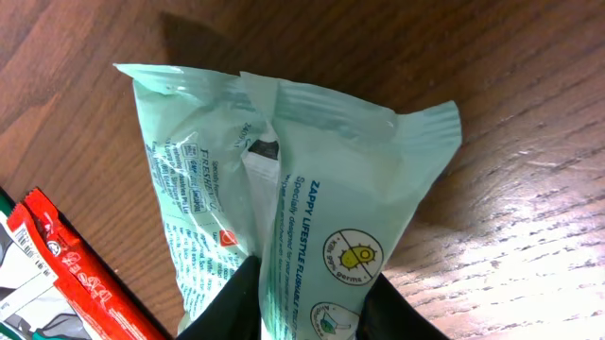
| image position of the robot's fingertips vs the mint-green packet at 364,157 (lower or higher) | Lower |
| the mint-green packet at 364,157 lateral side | Right |
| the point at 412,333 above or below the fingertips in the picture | Below |
